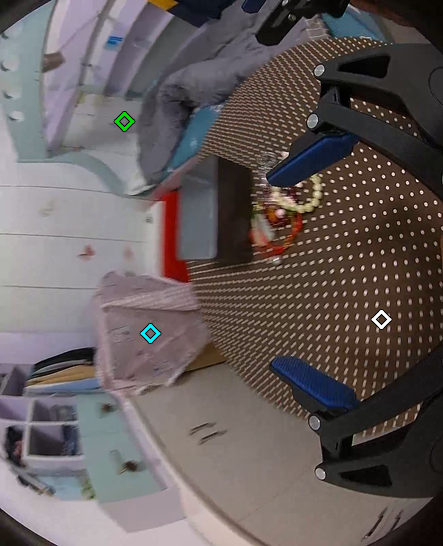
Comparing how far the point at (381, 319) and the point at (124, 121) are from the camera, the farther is the point at (124, 121).
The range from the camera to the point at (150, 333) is 976 millimeters.
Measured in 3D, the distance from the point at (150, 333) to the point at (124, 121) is 1881 millimeters.
